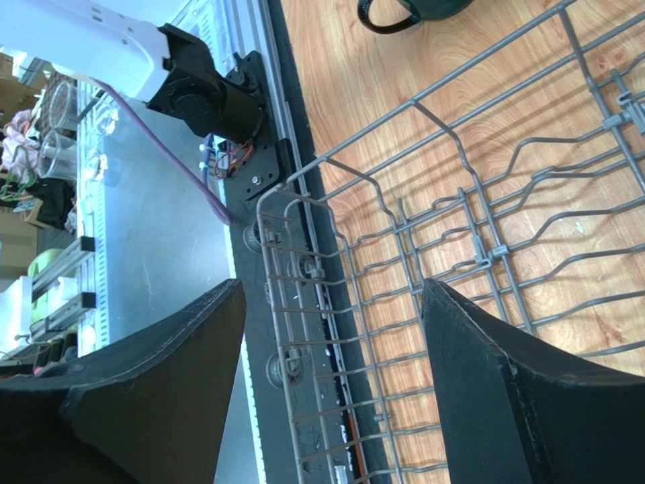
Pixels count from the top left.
The vector from the surface at 268,69 to the surface at 538,77 has a length of 13.7 inches.
The estimated distance from the surface at 87,448 to the surface at 164,127 is 28.6 inches.
From the viewpoint of this photo, the surface at 538,77 is 11.9 inches away.
The photo places the surface at 87,448 at a depth of 2.3 inches.
In camera coordinates, the surface at 560,167 has a depth of 12.5 inches.
A string stretched from the surface at 232,48 to the surface at 367,27 would measure 10.0 inches.
Looking through the camera, the surface at 232,48 is about 24.3 inches away.
In this image, the depth of the surface at 164,127 is roughly 28.2 inches.
